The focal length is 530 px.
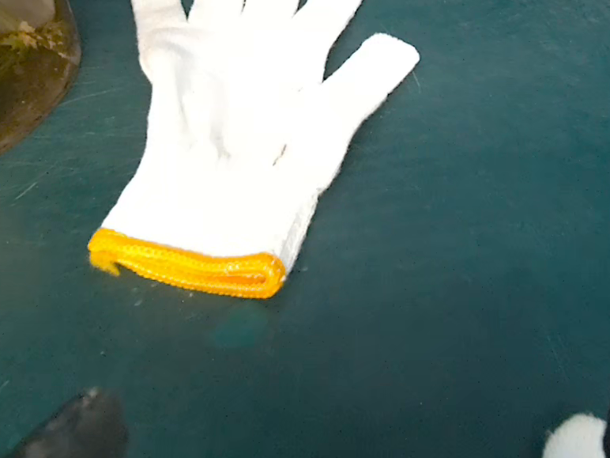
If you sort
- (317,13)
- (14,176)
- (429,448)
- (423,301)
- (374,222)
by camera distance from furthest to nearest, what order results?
1. (317,13)
2. (14,176)
3. (374,222)
4. (423,301)
5. (429,448)

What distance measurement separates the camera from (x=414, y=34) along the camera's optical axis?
30.6 centimetres

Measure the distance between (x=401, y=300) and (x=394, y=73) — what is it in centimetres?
12.4

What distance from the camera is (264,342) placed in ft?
0.668

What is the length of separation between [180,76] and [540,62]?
200mm

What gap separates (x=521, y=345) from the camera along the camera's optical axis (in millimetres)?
198

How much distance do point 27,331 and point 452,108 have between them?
0.208 meters

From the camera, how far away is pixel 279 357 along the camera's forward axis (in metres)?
0.201

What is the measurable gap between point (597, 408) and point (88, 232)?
20.3cm

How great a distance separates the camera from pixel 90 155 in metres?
0.258

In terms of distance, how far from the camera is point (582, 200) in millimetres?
233

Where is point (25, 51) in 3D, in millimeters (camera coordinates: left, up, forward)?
(126, 76, 245)

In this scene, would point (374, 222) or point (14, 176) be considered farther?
point (14, 176)

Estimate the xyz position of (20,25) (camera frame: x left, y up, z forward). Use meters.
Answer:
(0.125, 0.085, 0.238)

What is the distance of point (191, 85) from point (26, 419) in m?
0.141

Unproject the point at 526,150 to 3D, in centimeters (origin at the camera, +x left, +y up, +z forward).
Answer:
(-10.9, 3.6, 25.0)

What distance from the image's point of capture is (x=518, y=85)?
278 mm

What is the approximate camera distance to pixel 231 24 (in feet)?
0.982

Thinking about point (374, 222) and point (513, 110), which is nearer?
point (374, 222)

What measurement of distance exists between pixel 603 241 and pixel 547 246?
0.98 inches

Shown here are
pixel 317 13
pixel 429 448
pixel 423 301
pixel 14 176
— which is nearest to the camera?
pixel 429 448

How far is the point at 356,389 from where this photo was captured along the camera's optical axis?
0.193m
